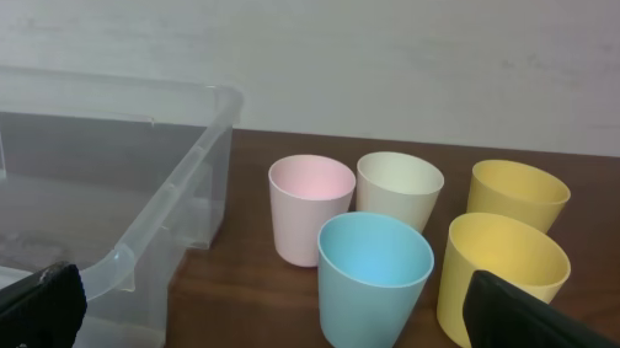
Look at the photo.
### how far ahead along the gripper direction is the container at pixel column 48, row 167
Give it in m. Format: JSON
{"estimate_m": 0.324}

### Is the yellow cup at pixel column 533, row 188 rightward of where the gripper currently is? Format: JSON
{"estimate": true}

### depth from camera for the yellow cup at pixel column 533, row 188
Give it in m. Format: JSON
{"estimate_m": 0.376}

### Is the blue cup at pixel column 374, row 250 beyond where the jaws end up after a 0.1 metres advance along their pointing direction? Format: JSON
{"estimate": true}

